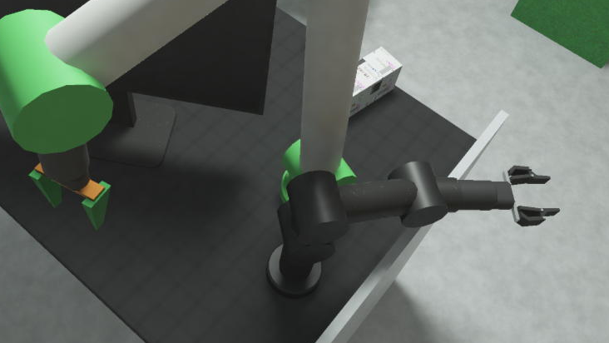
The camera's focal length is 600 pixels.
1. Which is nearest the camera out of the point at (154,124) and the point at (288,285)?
It's the point at (288,285).
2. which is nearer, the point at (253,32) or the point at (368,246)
The nearer one is the point at (253,32).
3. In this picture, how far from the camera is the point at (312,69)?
The point at (312,69) sits about 34.5 in away.
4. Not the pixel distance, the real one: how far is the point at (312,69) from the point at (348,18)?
Around 5.0 in, point to point.
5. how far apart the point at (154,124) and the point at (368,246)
~21.2 in
